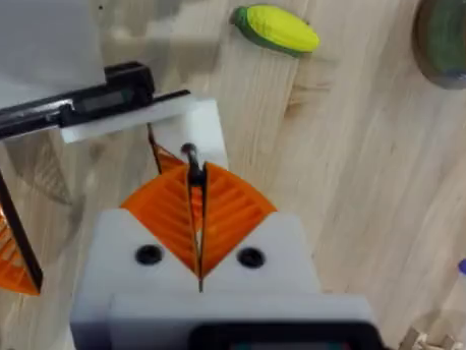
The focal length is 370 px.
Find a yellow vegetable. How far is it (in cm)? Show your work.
Location: (277, 30)
Edge pixels: (232, 12), (319, 45)
Size in pixels = √((319 − 232)² + (45 − 12)²) = 93 px
True size ≈ 9.2 cm
Depth = focal length × true size ÷ size in pixels = 370 × 9.2 ÷ 93 = 36.6 cm
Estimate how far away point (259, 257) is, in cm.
14.3
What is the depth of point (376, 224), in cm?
47.2
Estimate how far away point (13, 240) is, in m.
0.221
